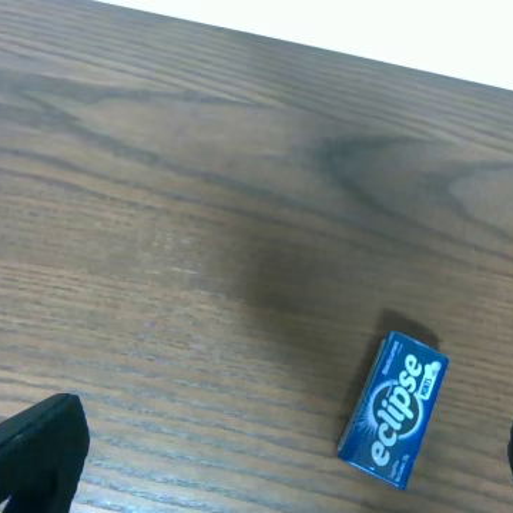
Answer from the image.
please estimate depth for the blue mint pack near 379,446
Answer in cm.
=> 24.8 centimeters
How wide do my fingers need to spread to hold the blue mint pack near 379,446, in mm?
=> 39 millimeters
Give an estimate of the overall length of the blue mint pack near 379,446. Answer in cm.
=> 7.6 centimeters
